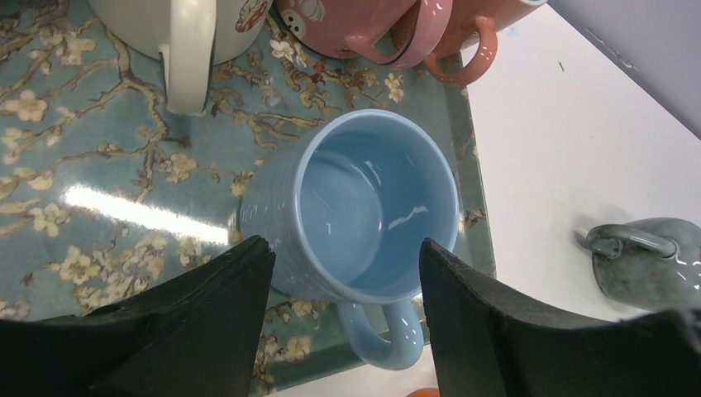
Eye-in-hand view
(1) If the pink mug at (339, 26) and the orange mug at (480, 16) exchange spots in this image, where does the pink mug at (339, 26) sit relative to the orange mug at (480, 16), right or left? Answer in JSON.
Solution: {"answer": "right"}
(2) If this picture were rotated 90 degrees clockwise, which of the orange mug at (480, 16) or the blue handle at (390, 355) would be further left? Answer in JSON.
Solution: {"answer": "the blue handle"}
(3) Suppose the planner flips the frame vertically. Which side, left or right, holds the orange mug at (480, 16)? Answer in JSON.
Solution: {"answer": "right"}
